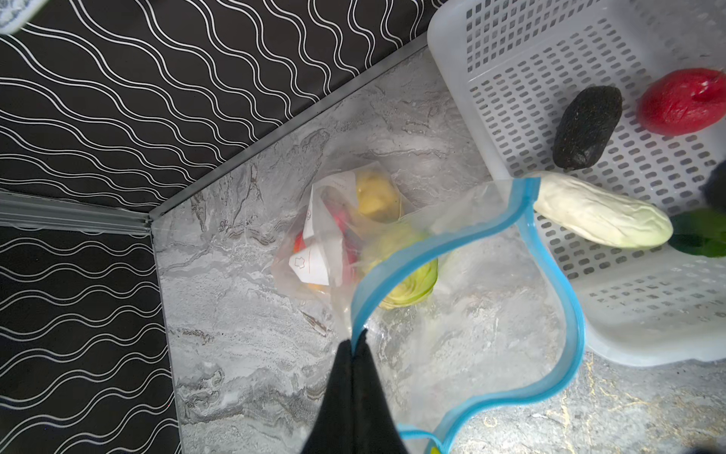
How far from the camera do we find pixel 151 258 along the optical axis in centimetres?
56.1

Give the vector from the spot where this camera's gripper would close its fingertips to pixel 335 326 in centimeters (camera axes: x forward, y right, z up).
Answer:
(27.2, -3.0, -10.4)

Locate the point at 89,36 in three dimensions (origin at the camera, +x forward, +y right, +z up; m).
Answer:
(0.274, -0.291, 0.177)

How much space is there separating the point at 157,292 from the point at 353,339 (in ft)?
2.085

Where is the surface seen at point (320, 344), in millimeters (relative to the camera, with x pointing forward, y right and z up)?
(369, -53, -180)

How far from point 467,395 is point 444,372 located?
3.2cm

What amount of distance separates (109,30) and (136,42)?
0.023m

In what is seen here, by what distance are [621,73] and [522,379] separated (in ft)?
1.152

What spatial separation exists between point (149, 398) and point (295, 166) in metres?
0.472

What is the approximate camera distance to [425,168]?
1.178ft

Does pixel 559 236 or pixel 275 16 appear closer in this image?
pixel 559 236

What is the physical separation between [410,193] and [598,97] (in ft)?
0.713

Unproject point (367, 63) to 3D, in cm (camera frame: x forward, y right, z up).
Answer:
(43.1, 1.9, 23.5)

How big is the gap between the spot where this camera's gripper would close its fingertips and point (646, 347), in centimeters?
23.1

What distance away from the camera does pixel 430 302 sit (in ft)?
1.086

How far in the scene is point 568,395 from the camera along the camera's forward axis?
0.894 feet

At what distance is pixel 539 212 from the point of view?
10.99 inches

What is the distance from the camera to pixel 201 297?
17.73 inches

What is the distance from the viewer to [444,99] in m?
0.365

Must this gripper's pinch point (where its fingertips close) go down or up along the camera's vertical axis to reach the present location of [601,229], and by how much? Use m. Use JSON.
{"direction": "up", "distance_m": 0.035}

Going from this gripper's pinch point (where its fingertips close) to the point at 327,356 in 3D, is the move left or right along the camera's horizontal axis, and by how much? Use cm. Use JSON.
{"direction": "left", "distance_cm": 4.1}

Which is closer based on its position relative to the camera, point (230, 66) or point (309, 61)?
point (230, 66)

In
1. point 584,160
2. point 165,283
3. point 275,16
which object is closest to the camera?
point 584,160

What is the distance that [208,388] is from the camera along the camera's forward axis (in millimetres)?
417

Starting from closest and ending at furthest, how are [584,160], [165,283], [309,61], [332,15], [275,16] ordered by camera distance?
[584,160] < [275,16] < [332,15] < [309,61] < [165,283]

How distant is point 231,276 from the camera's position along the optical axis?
1.435ft
